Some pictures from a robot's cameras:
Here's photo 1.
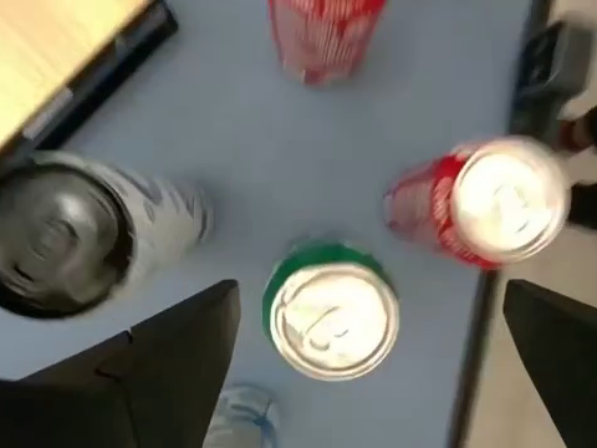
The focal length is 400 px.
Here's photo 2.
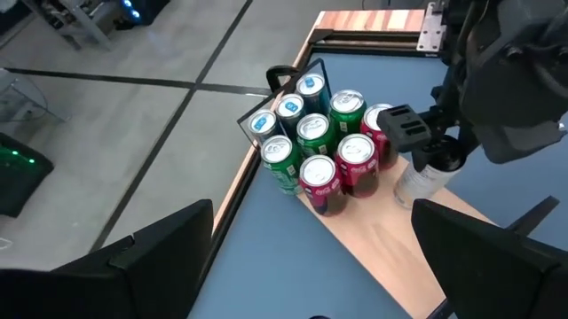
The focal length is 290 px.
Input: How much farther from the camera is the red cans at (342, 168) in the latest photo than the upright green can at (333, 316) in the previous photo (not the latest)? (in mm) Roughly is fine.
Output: 283 mm
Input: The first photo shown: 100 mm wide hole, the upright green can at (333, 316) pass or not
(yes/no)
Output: yes
